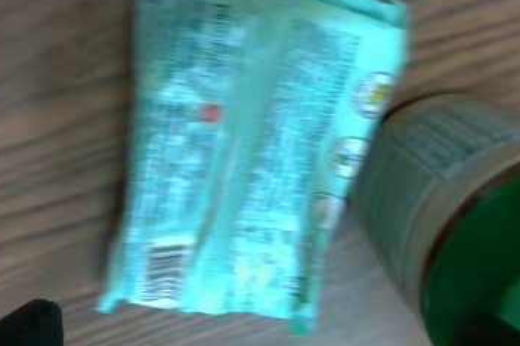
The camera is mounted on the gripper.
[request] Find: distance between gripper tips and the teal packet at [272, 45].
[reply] Around 0.068 metres, I'd say.
